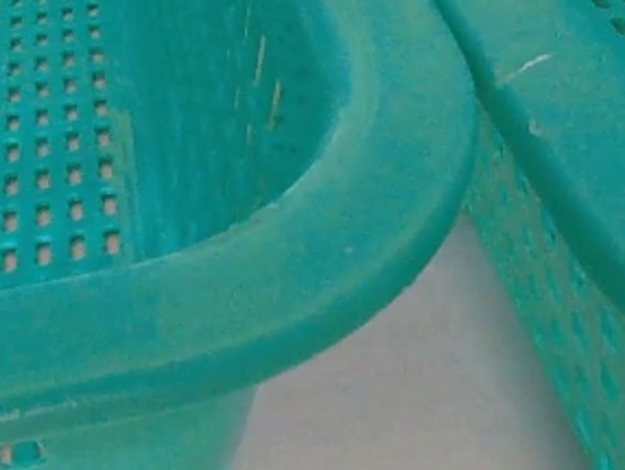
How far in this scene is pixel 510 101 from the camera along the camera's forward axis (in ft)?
0.265

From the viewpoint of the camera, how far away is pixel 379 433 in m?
0.176

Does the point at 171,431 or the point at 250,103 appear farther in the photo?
the point at 250,103

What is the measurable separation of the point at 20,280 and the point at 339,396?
8.7 cm

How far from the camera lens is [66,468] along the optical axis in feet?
0.314

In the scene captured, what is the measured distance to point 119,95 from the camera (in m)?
0.266

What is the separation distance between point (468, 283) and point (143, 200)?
88 mm

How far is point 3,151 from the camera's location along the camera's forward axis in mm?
248

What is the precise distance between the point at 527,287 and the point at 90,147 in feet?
0.439

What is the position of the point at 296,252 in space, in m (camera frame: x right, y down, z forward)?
(-0.001, 0.001, 0.066)

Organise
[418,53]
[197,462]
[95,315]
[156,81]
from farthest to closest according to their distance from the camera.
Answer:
[156,81]
[197,462]
[418,53]
[95,315]

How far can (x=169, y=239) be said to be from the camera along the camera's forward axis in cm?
21.3

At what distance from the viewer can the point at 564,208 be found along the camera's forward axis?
7.3cm

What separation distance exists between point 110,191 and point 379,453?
0.356 ft

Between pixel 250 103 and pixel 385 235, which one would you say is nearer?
pixel 385 235

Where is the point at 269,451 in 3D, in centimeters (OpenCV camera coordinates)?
(-0.9, 4.5, 17.4)

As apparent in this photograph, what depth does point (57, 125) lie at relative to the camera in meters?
0.256

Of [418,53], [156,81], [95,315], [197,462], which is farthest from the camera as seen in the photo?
[156,81]

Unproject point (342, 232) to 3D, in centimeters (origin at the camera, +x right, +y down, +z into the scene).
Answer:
(0.2, 0.0, 6.8)

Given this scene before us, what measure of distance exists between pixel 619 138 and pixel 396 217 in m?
0.020

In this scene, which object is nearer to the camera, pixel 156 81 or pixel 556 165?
pixel 556 165

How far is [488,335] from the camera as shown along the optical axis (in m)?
0.195
